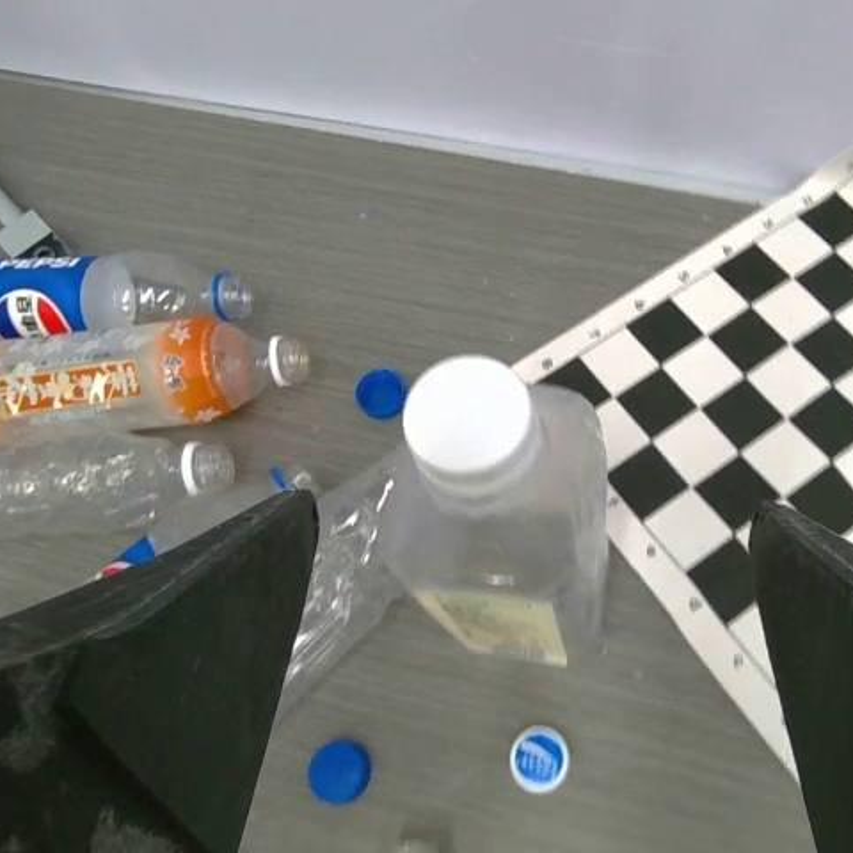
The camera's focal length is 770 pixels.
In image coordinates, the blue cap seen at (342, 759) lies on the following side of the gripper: left.
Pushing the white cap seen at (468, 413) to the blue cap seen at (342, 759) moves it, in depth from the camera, farther
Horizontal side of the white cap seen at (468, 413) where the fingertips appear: right
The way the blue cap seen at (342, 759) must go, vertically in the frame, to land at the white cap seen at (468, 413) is up.
